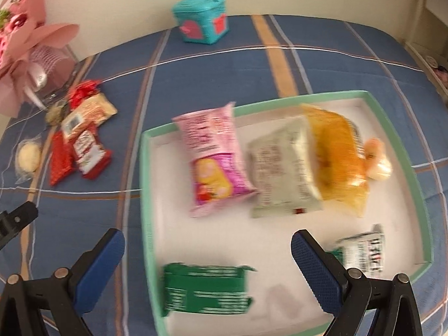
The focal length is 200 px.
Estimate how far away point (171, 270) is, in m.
0.158
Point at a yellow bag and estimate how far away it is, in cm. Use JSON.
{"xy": [341, 176], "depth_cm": 14.3}
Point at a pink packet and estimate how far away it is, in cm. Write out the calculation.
Pixel: (208, 133)
Edges: (200, 111), (223, 204)
Span in pixels = sqrt((223 - 200)**2 + (204 - 111)**2) = 96 px
True span ~ 9.3 cm
Depth = focal length * true span / span in pixels = 200 * 9.3 / 96 = 19.4 cm
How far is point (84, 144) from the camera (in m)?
0.245
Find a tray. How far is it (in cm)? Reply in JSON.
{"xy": [284, 314], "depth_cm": 14.0}
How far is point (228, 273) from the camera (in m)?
0.146
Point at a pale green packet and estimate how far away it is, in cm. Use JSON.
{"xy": [279, 155], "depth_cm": 16.9}
